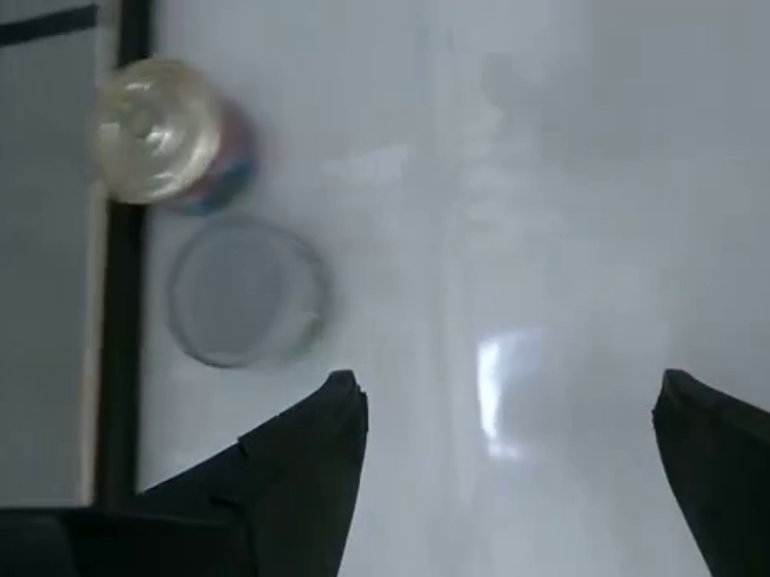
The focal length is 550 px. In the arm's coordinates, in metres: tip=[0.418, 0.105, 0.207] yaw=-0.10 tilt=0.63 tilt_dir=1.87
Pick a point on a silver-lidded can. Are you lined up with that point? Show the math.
Silver-lidded can: pixel (162, 137)
Spot straight below the gripper: (578, 418)
Offset right in the image ≈ -0.213 m
Offset up in the image ≈ 0.154 m
Image right, in the arm's axes = (cos(yaw), sin(yaw)) = (cos(-0.10), sin(-0.10)) = (0.995, -0.100)
Image up, in the arm's axes = (-sin(yaw), cos(yaw)) = (0.100, 0.995)
Move = offset right × image right + offset up × image up = -0.213 × (0.995, -0.100) + 0.154 × (0.100, 0.995) = (-0.197, 0.175) m
Target = tip + move = (0.418, 0.105) + (-0.197, 0.175) = (0.221, 0.280) m
Length of the move = √((-0.197)² + 0.175²) = 0.264 m
Lined up (within 0.02 m)? 0.264 ≥ 0.02, so no
